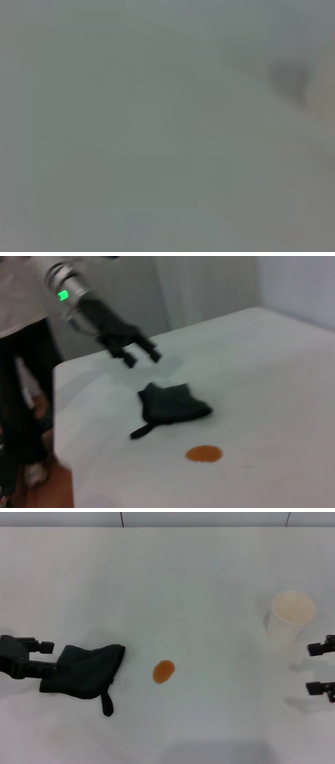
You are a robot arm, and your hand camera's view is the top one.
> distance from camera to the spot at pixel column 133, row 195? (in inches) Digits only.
14.7
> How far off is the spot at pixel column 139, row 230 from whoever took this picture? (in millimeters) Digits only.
353
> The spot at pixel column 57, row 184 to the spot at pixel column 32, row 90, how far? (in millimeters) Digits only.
81
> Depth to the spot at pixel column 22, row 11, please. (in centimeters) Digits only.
48.1
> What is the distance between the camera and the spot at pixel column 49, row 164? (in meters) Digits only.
0.365
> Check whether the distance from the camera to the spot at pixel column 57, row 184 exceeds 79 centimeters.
no
